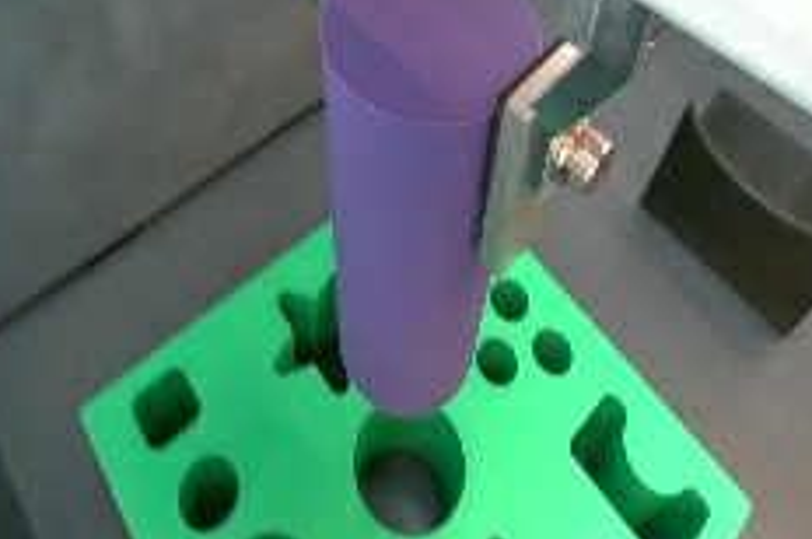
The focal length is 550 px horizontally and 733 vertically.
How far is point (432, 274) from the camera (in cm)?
14.5
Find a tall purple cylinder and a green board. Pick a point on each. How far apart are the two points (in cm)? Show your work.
Tall purple cylinder: at (418, 47), depth ≈ 12.5 cm
Green board: at (586, 533), depth ≈ 24.9 cm
Offset in the image plane ≈ 15.3 cm
Depth offset = 24.9 - 12.5 = 12.4 cm
Distance = √(offset in the image plane² + depth offset²) = √(15.3² + 12.4²) = 19.7 cm
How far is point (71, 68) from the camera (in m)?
0.335
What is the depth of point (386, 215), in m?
0.133
